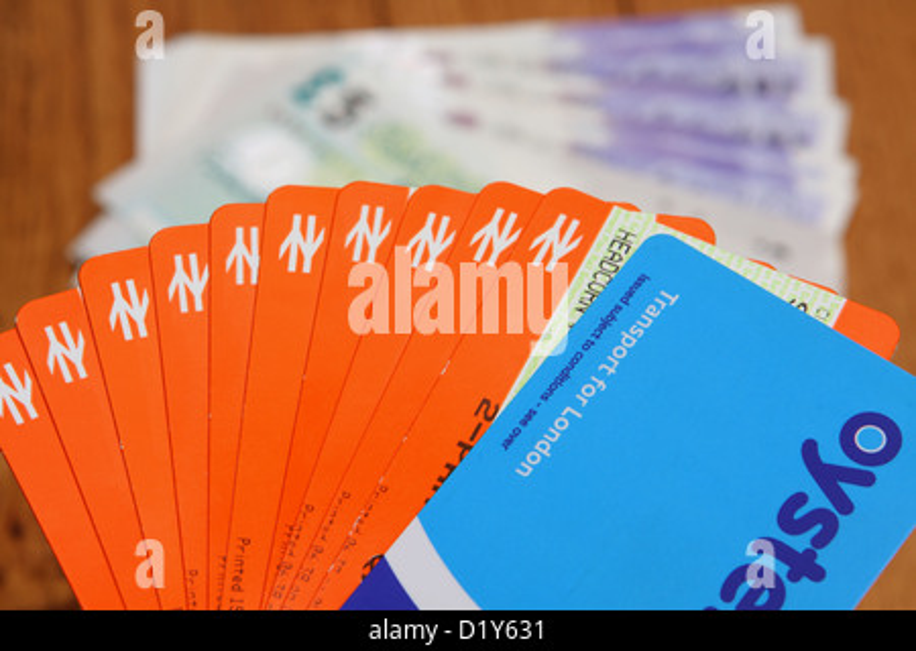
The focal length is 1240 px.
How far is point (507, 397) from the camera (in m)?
0.181
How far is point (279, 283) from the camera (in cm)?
18.7
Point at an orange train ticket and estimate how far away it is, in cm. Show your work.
Pixel: (273, 375)
Opposite edges: (241, 607), (306, 188)
Span in the image = sqrt((306 - 241)^2 + (607 - 188)^2) = 424 px
Physical span ≈ 6.3 cm
Depth = focal length * physical span / span in the image = 1240 * 6.3 / 424 = 18.4 cm
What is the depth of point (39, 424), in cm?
18.2
